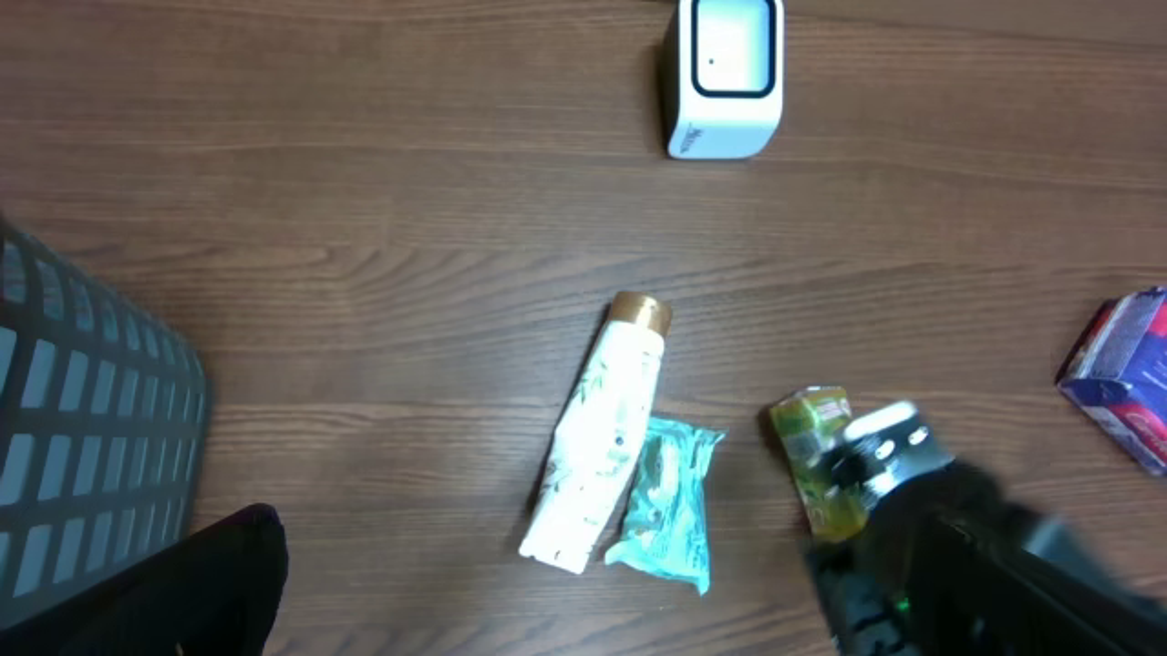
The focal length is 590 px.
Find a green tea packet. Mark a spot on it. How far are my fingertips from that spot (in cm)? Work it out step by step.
Where the fingertips would meet: pixel (581, 538), depth ≈ 9.5 cm
Green tea packet: pixel (662, 547), depth ≈ 42.5 cm
Forward = object depth − fingertip depth = 42.5 − 9.5 = 33.0 cm
Right of the fingertips ≈ 5.5 cm
Down from the fingertips ≈ 12.3 cm
Total distance = √(forward² + right² + down²) = √(33.0² + 5.5² + 12.3²) = 35.6 cm
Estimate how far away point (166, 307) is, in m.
0.439
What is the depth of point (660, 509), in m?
0.431
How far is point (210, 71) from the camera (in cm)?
48.0
